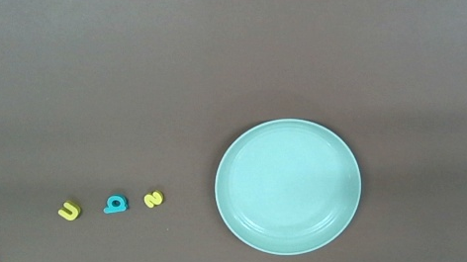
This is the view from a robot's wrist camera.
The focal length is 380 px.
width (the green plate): 19.9 cm
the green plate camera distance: 54.3 cm
